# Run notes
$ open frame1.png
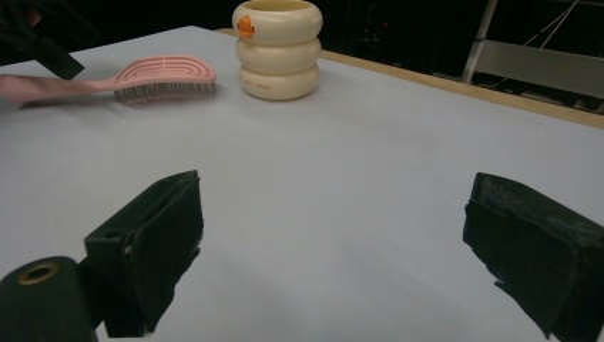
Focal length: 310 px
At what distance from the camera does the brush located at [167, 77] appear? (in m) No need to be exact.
0.35
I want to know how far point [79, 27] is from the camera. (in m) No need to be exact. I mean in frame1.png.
0.37
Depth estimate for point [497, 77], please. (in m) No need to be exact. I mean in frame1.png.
1.56
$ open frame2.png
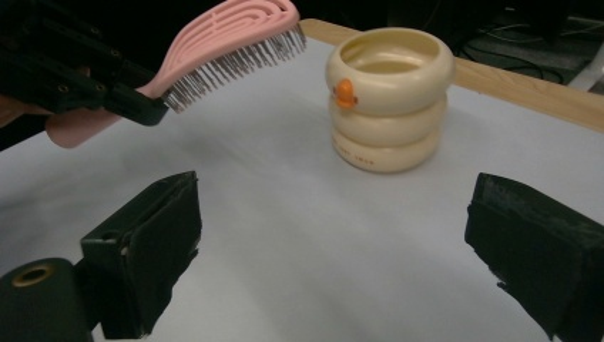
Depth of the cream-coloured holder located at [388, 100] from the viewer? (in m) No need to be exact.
0.23
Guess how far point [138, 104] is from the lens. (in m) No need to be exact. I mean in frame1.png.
0.37
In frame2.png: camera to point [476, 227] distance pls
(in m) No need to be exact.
0.08
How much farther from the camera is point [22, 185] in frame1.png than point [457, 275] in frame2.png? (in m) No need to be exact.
0.04
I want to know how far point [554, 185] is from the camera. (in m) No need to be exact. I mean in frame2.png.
0.25
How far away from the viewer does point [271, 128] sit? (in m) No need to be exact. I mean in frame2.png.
0.36
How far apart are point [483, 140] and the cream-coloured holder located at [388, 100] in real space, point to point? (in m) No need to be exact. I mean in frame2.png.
0.14
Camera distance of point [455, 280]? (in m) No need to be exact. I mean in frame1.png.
0.19
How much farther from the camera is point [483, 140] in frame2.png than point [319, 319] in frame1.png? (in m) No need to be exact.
0.13
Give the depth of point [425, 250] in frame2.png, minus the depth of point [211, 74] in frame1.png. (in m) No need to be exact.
-0.14
